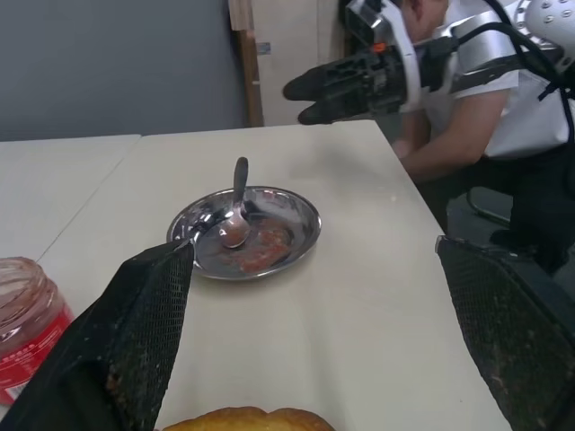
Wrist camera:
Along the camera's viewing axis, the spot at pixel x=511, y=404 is 7.0 cm out.
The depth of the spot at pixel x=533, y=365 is 6.3 cm.
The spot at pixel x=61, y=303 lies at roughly 21.1 cm from the camera.
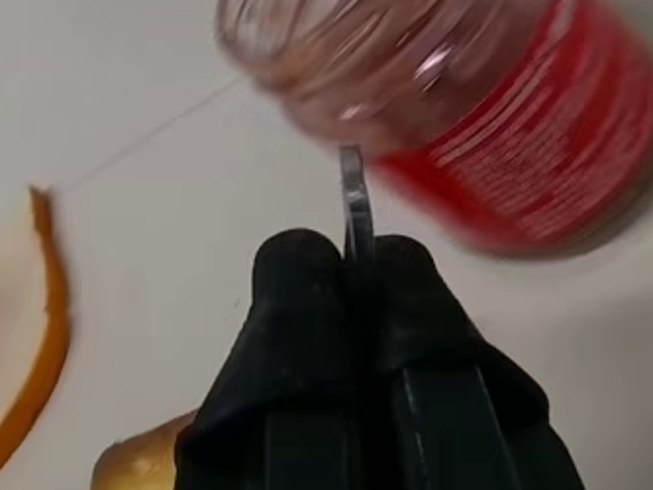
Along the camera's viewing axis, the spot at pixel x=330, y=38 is 12.5 cm out.
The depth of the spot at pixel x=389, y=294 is 8.0 cm.
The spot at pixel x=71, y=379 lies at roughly 29.1 cm from the camera.
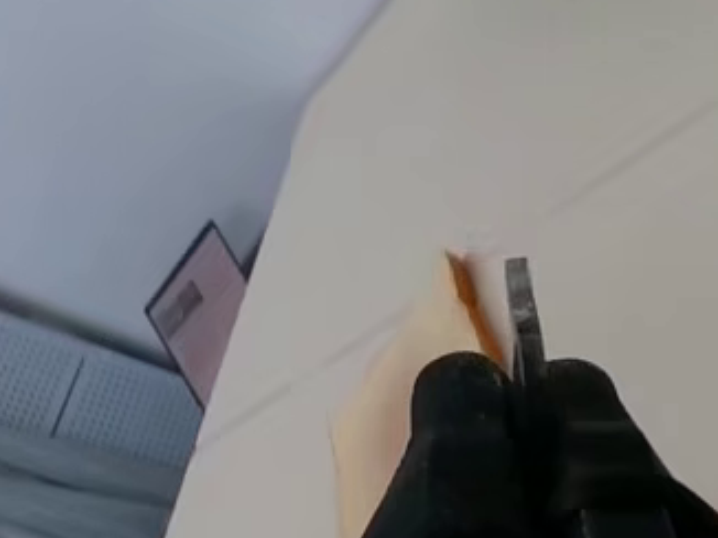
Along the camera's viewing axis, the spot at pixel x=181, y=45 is 85.3 cm out.
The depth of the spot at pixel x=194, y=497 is 64.0 cm.
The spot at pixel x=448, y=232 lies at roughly 42.2 cm from the camera.
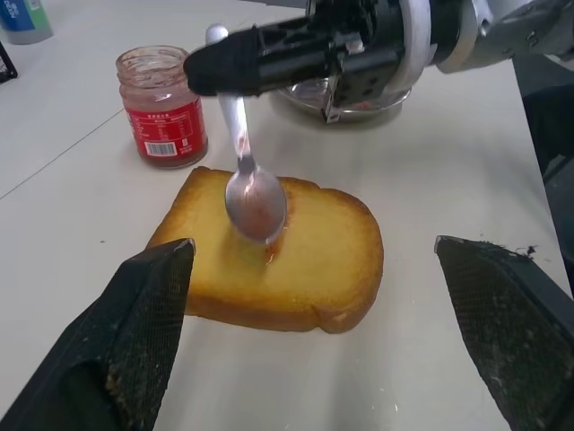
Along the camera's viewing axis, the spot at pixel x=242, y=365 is 17.7 cm out.
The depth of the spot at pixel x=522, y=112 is 36.1 cm.
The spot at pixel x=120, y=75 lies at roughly 25.1 cm from the camera.
